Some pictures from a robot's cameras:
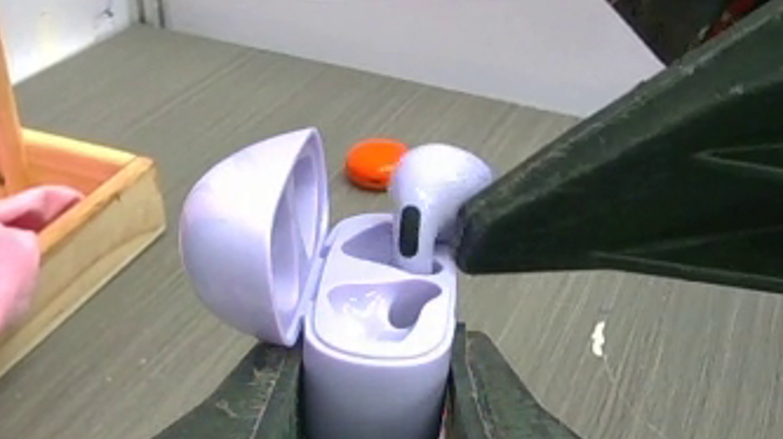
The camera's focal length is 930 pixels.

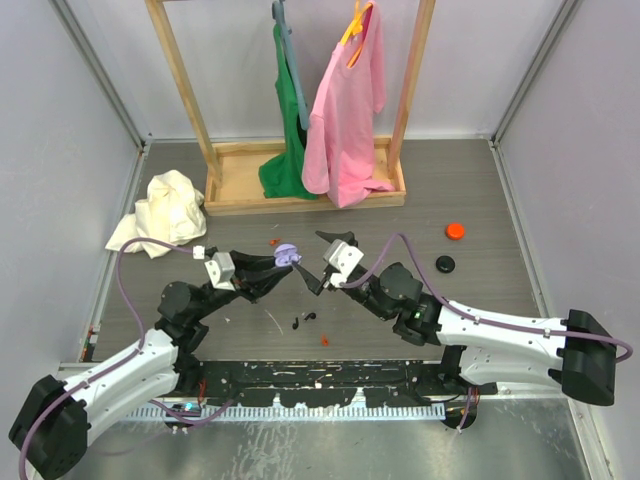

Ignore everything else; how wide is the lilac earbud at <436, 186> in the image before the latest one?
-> 1.2 cm
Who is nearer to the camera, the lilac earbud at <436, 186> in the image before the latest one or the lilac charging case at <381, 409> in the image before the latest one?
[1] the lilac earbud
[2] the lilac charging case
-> [2] the lilac charging case
